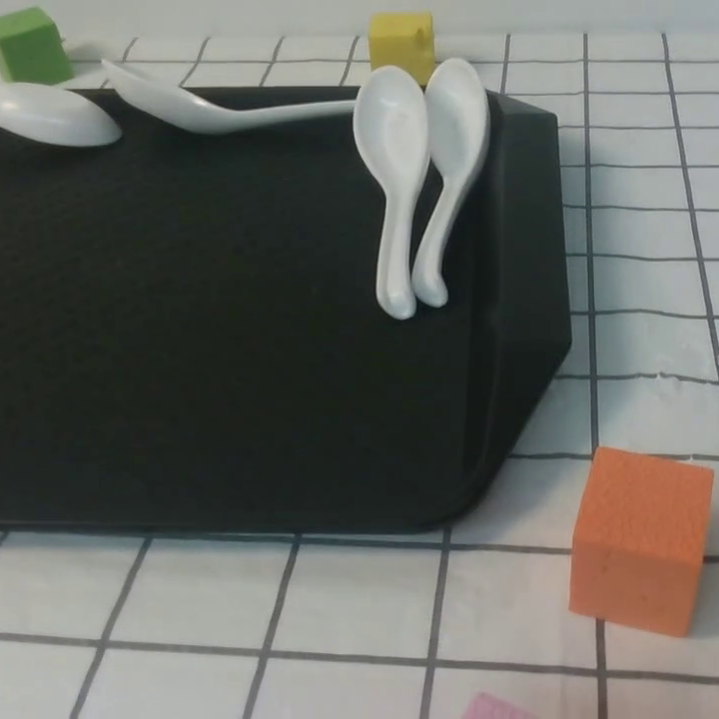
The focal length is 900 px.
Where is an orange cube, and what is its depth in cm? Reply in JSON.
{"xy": [641, 538], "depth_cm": 23.4}
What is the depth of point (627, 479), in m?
0.25
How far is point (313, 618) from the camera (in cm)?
26.4
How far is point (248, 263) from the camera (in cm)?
39.0
